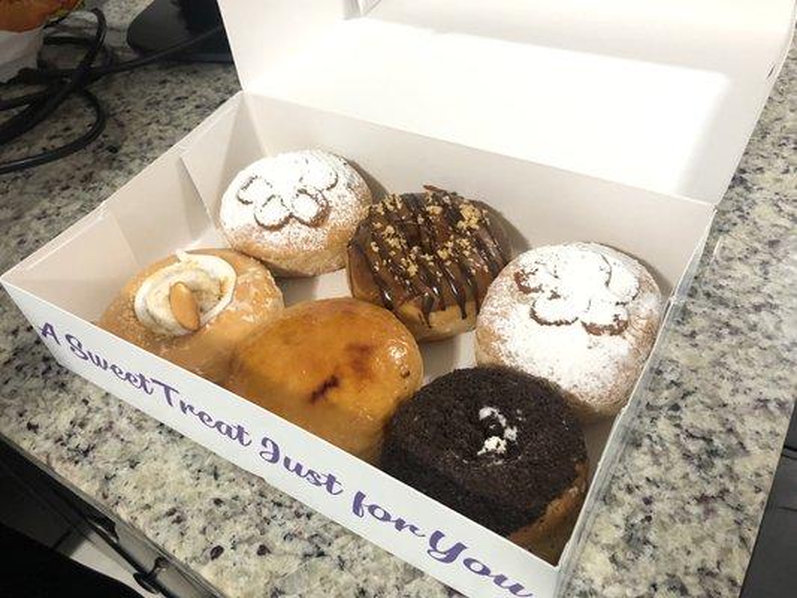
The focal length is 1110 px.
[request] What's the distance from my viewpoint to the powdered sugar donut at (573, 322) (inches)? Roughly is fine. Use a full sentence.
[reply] Along the camera's viewing axis, the powdered sugar donut at (573, 322) is 21 inches out.
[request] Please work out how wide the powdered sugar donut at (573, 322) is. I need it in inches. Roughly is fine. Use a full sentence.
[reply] The breadth of the powdered sugar donut at (573, 322) is about 3 inches.
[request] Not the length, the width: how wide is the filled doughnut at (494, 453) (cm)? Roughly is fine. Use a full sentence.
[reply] For the filled doughnut at (494, 453), the width is 9 centimeters.
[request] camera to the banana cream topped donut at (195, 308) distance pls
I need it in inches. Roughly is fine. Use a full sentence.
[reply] The banana cream topped donut at (195, 308) lies at roughly 22 inches from the camera.
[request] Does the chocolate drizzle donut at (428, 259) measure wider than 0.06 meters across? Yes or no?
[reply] Yes.
